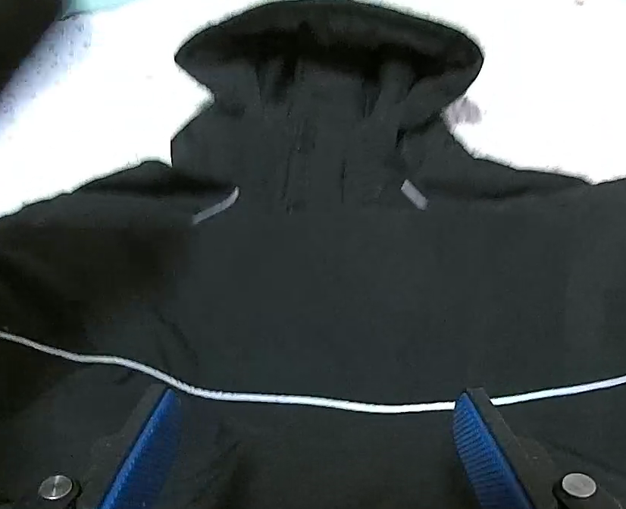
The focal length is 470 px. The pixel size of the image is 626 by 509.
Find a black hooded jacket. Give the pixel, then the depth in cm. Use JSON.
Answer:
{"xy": [361, 284], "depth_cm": 23.5}

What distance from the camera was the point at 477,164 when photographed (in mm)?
296

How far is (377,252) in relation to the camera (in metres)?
0.248

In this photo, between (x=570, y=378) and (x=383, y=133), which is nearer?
(x=570, y=378)

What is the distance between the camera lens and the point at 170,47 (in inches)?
22.12

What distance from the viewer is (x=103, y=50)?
0.601 m

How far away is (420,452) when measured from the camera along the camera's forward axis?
17.7 centimetres

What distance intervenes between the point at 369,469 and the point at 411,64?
1.107 ft

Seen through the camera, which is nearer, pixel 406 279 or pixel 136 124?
pixel 406 279

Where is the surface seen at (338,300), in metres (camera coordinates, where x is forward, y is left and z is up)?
(0.230, -0.013, -0.023)

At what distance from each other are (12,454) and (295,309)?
0.170 m

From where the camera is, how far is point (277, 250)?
0.258m

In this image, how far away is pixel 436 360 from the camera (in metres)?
0.200

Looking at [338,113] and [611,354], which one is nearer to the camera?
[611,354]

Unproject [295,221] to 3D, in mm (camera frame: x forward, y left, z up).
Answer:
(275, 10, 20)

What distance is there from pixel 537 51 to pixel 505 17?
0.105 meters

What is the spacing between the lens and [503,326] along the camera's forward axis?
0.206 m

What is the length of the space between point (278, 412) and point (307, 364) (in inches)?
1.02
